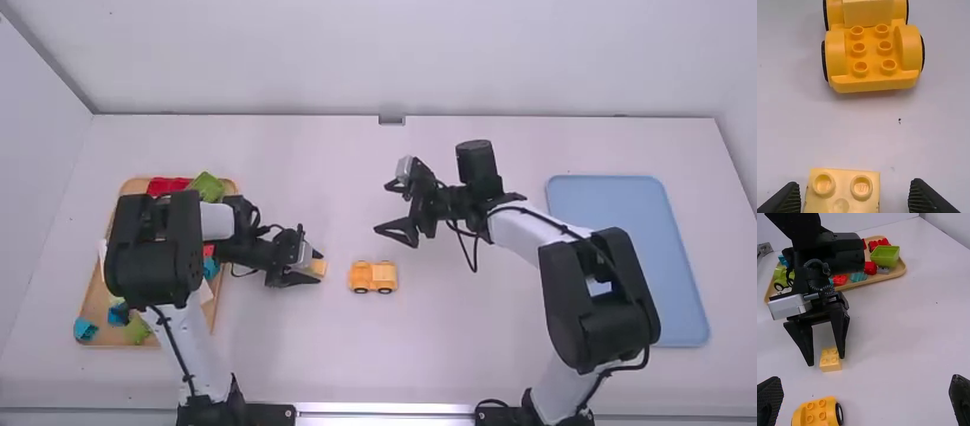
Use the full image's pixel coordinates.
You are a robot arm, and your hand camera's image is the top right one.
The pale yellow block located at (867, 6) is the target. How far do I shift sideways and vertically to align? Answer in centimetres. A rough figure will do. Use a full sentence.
Before approaching the pale yellow block located at (867, 6), the arm must first move 1 cm to the right and 7 cm up.

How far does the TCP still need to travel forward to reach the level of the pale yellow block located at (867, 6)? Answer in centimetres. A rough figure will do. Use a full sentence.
The along-axis distance from the fingertips to the pale yellow block located at (867, 6) works out to 8 cm.

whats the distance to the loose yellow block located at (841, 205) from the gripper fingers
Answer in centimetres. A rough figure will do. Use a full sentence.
From the fingertips, the distance to the loose yellow block located at (841, 205) comes to 1 cm.

